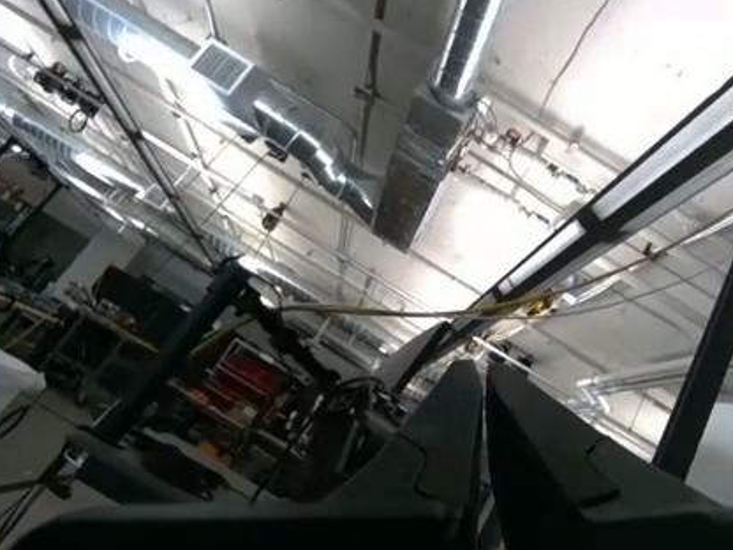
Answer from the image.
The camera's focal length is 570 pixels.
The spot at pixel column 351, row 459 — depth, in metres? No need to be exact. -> ~0.46 m.
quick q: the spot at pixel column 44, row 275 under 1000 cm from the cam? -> Yes.
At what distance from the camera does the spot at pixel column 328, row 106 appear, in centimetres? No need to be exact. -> ~407 cm.
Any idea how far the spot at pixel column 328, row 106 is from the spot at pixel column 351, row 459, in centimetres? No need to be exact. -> ~386 cm.
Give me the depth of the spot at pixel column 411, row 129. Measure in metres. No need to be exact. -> ~3.11 m.
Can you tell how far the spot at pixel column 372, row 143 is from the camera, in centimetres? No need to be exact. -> ~411 cm.
